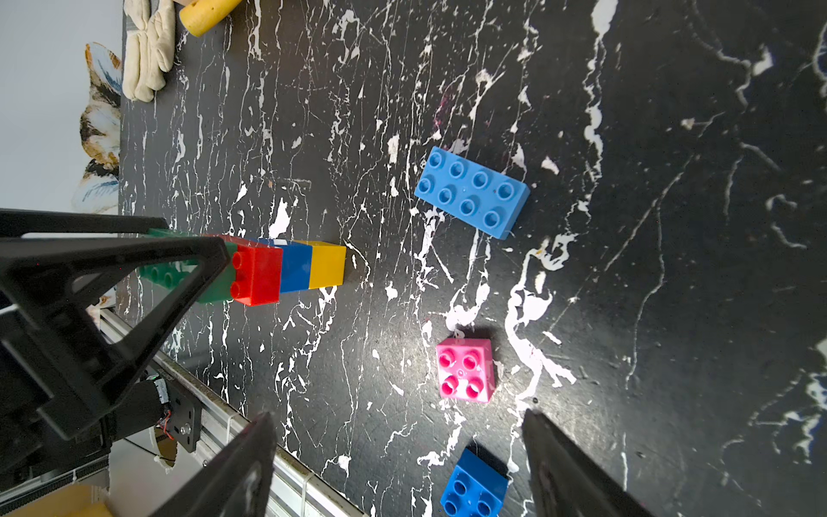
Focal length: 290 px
> Based on this photo, what's the distance between the light blue brick @ (478, 194) and the pink brick @ (463, 356)? Tell me briefly.
9.1 centimeters
> Can you tell how far the pink brick @ (463, 356) is from the camera? Tell me briefly.
About 17.6 centimeters from the camera.
> Depth to the light blue brick @ (478, 194), please. Tell me briefly.
Roughly 17.2 centimeters.
> Can u tell how long the light blue brick @ (478, 194) is
Tell me briefly.
around 6.5 centimeters
